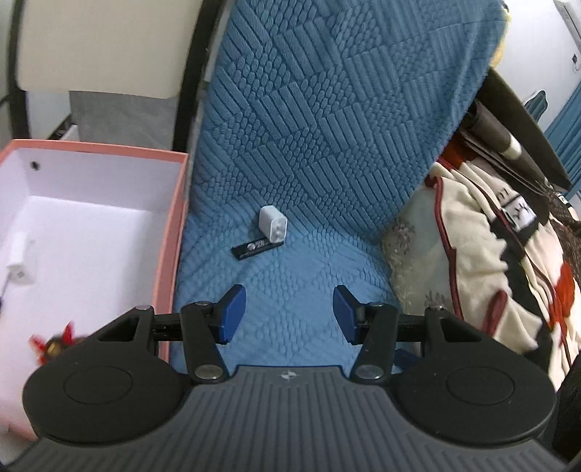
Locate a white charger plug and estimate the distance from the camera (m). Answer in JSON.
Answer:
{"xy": [273, 226], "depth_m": 0.403}

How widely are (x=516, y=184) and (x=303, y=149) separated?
453mm

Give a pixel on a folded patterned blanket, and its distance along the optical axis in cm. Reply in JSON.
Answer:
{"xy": [508, 261], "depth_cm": 32.1}

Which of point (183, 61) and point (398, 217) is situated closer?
point (183, 61)

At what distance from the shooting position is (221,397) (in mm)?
52

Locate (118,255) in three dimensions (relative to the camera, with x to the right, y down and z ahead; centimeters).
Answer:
(-23.9, 3.2, 32.5)

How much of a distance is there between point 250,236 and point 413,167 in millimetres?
282

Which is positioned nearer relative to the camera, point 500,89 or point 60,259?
point 60,259

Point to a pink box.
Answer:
(174,232)

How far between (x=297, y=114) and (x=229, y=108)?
8.5 centimetres

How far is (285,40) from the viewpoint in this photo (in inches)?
9.93

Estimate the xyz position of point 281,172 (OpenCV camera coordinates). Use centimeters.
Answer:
(-1.5, -8.4, 38.6)

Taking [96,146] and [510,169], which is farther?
[510,169]

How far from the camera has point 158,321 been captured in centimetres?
8.9

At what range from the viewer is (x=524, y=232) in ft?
1.24

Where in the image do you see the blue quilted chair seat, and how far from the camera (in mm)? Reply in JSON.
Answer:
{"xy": [290, 291], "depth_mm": 392}

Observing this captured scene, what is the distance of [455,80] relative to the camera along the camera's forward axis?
296mm

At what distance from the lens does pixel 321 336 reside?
359 mm

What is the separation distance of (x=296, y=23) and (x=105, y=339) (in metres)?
0.32

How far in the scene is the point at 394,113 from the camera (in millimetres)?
336

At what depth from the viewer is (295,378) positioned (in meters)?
0.06
